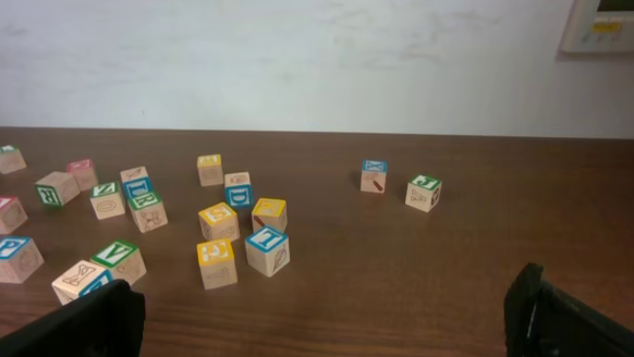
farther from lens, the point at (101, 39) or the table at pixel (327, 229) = The point at (101, 39).
